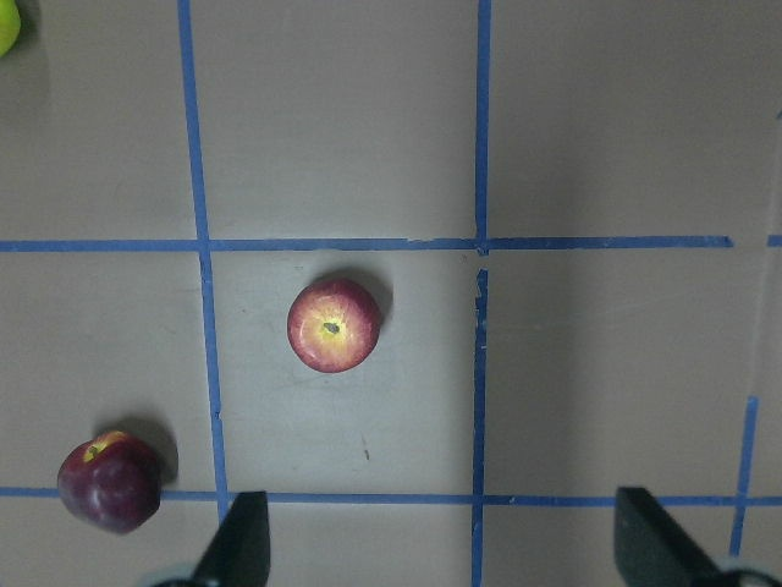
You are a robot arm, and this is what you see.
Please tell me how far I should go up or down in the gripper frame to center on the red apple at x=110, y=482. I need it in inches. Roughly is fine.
You'd move 5 inches down.
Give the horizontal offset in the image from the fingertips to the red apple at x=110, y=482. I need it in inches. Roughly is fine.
My estimate is 10 inches left.
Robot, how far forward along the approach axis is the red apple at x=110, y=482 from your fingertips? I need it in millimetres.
293 millimetres more.
